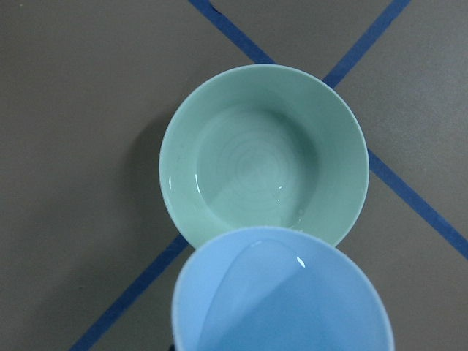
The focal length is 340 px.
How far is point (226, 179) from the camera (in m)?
0.231
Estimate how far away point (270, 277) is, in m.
0.157
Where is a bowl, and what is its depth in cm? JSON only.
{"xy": [264, 148], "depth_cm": 23.2}
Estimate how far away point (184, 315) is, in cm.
13.0
